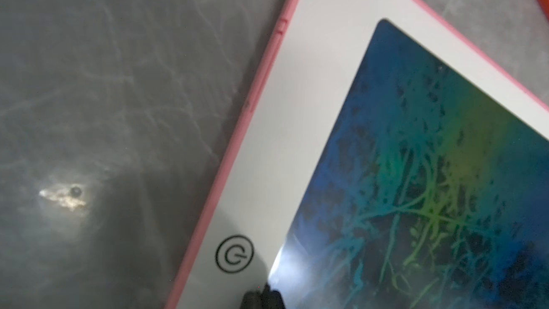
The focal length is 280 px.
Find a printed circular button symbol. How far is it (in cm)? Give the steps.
Position in the image: (234, 251)
Edges: (215, 254), (253, 254)
Span in the image = 253 - 215 = 38 px
Actual span ≈ 1.2 cm
Distance from the camera = focal length × actual span / span in the image = 280 × 1.2 / 38 = 8.8 cm
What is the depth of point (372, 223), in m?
0.11
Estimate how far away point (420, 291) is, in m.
0.12
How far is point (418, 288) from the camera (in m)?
0.12
